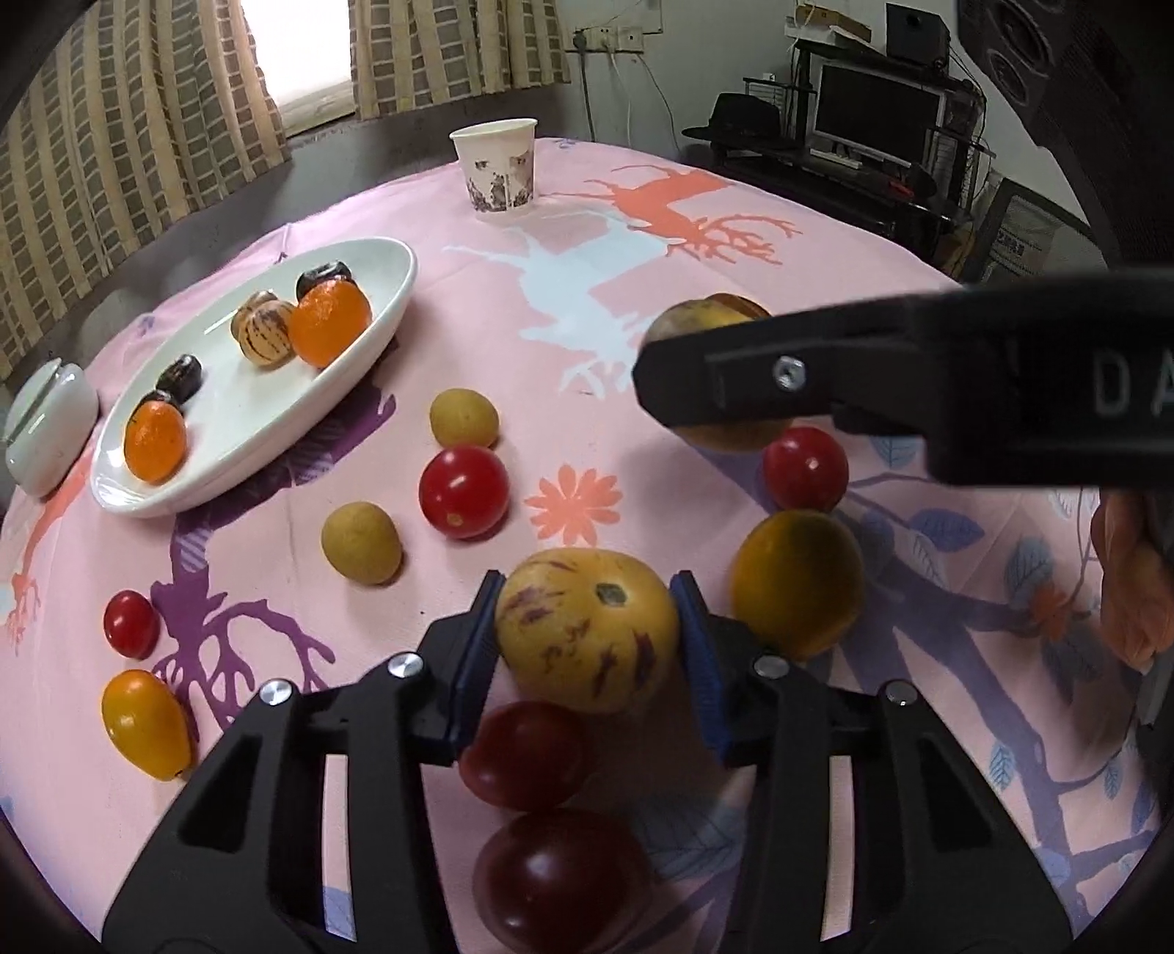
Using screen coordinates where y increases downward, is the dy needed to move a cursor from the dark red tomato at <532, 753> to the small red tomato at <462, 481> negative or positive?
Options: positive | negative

negative

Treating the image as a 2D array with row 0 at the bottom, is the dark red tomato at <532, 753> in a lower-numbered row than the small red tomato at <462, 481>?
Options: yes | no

yes

